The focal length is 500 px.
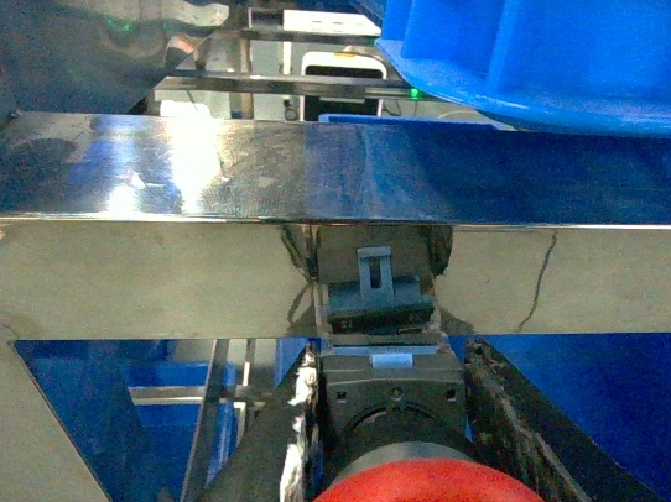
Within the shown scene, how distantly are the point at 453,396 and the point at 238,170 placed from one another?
0.073m

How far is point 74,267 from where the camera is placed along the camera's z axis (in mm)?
111

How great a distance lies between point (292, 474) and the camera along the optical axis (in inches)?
2.72

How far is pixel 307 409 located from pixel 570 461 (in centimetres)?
3.8

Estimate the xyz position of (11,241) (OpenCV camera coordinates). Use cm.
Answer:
(-6.7, -0.2, 10.6)

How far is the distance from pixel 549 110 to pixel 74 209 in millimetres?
99

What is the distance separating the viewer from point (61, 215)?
105 millimetres

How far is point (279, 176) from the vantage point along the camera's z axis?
0.123 m

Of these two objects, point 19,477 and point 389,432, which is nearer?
point 389,432

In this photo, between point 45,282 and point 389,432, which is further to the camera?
point 45,282

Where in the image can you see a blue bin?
(588, 25)

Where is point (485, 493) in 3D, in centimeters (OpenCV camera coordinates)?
(1.9, 3.0, 6.1)

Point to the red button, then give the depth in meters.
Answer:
(426, 501), 0.060 meters

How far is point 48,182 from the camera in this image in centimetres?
11.2

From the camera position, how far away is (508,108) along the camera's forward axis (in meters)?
0.100

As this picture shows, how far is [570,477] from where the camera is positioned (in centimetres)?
6.4

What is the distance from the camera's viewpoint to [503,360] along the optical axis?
85mm

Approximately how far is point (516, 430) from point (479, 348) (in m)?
0.016

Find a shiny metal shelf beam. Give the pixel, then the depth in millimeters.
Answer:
(191, 235), 111 millimeters

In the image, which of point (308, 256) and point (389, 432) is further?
point (308, 256)
